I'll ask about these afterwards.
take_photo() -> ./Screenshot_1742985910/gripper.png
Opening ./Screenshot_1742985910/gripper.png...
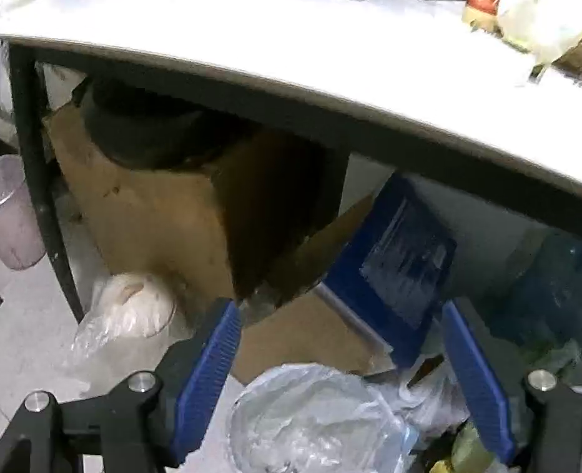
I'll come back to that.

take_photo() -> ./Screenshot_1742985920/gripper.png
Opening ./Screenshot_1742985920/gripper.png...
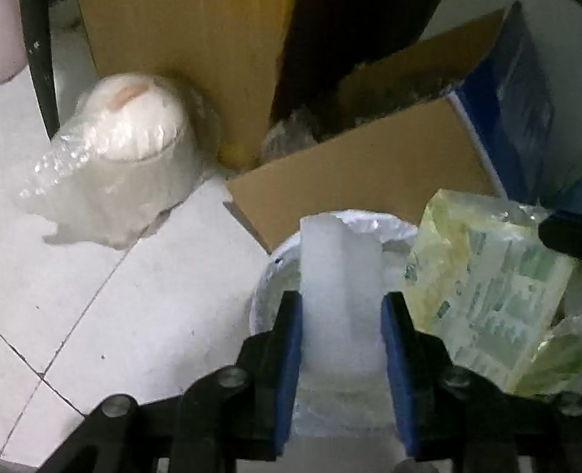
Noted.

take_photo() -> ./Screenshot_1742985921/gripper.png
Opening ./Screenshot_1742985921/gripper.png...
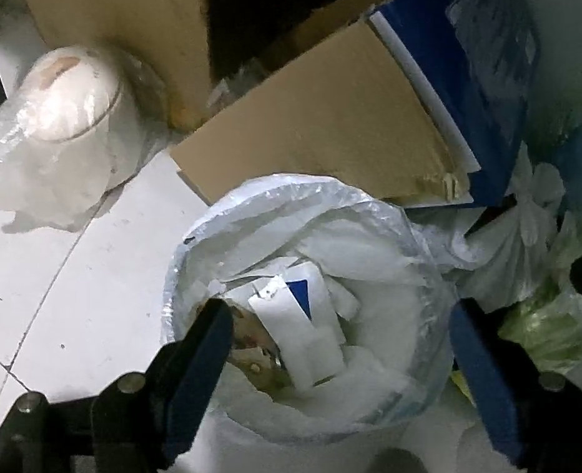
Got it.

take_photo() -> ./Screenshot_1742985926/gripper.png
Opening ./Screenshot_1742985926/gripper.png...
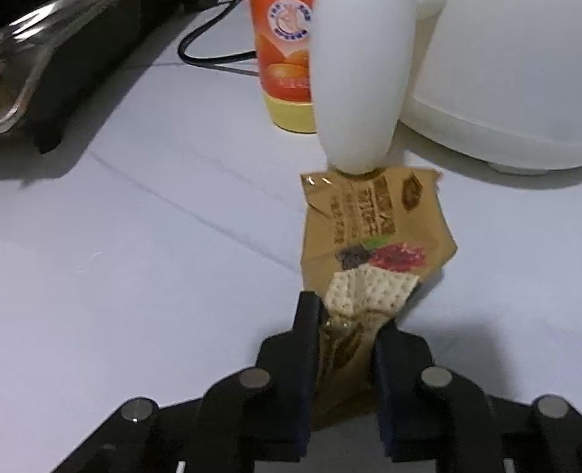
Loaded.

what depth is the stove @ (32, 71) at 17.5 cm
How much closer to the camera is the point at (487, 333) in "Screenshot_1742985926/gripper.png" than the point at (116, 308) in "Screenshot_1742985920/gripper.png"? 43.9 cm
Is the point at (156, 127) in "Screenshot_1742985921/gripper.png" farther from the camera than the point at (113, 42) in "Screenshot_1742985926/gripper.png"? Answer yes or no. Yes
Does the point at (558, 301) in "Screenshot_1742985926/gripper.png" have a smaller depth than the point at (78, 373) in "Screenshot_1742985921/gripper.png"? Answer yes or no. Yes
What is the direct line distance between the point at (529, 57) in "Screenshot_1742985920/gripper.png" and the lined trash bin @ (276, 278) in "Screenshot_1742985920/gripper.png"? 40.3 cm
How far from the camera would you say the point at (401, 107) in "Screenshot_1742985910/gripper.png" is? 21.2 cm
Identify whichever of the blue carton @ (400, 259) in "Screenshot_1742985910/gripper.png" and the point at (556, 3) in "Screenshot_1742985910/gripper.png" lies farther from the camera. The blue carton @ (400, 259) in "Screenshot_1742985910/gripper.png"
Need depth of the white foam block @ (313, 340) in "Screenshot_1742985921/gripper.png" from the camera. 42.0 cm
